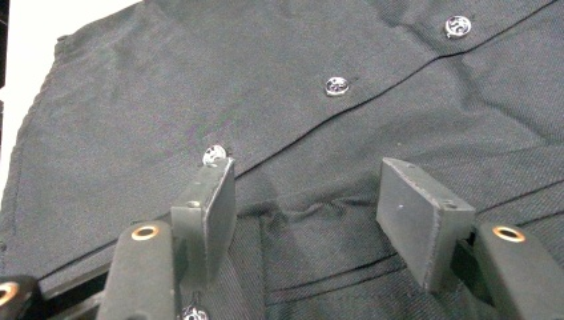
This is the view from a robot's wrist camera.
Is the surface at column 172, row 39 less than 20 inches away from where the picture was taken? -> yes
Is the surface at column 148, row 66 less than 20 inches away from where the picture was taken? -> yes
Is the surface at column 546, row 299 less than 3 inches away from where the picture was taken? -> yes
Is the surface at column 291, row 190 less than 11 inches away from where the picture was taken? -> yes
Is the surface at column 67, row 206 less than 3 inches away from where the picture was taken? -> no
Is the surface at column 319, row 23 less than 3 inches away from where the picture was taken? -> no
